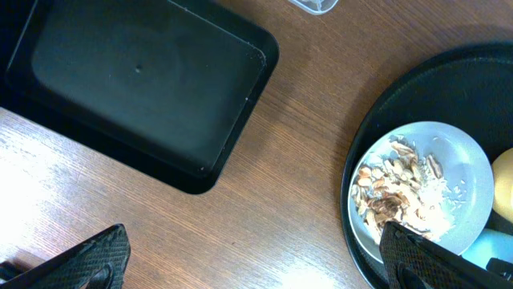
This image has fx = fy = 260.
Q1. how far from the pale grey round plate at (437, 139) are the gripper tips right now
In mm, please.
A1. 325 mm in a straight line.

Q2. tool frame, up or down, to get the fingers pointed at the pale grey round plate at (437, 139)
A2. You'd move down.

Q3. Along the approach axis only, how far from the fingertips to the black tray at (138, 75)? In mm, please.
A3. 234 mm.

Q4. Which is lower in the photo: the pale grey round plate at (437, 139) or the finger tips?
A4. In the photo, the finger tips appear lower than the pale grey round plate at (437, 139).

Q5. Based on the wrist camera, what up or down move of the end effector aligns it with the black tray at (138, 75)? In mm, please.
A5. Move 13 mm up.

